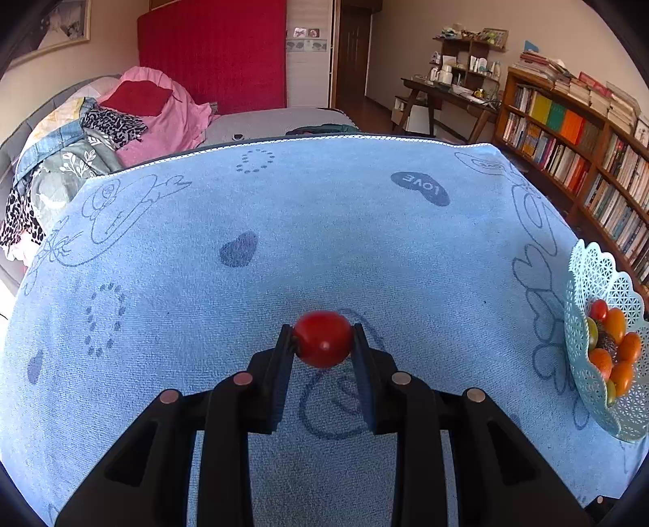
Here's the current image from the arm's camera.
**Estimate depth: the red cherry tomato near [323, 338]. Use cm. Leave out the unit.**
10.8

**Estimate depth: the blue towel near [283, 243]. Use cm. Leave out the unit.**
19.8

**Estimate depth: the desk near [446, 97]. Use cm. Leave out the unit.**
139.6

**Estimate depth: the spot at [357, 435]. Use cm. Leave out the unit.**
11.3

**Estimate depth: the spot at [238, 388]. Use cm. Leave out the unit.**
7.1

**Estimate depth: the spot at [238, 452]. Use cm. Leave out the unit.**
4.7

